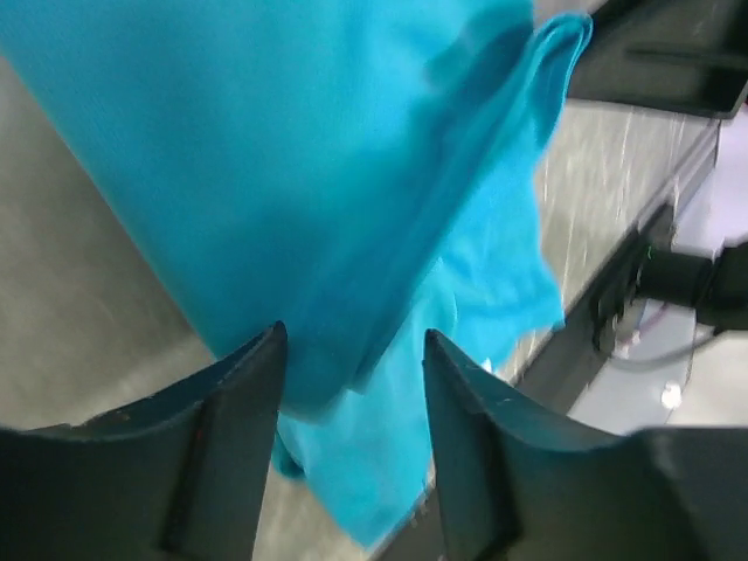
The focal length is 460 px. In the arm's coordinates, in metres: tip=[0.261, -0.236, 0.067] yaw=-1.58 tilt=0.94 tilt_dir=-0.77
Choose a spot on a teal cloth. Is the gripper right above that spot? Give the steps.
Teal cloth: pixel (316, 164)
Going straight down, the gripper lands at: (285, 308)
Gap right in the image ≈ 0.013 m
Gap up in the image ≈ 0.054 m
Image right, in the arm's axes = (cos(yaw), sin(yaw)) = (cos(-1.58), sin(-1.58)) = (-0.009, -1.000)
Image up, in the arm's axes = (-sin(yaw), cos(yaw)) = (1.000, -0.009)
Move = gap right × image right + gap up × image up = 0.013 × (-0.009, -1.000) + 0.054 × (1.000, -0.009) = (0.054, -0.013) m
New position = tip + move = (0.261, -0.236) + (0.054, -0.013) = (0.315, -0.249) m
Distance to move = √(0.054² + (-0.013)²) = 0.056 m
Lined up (within 0.02 m)? 0.056 ≥ 0.02, so no
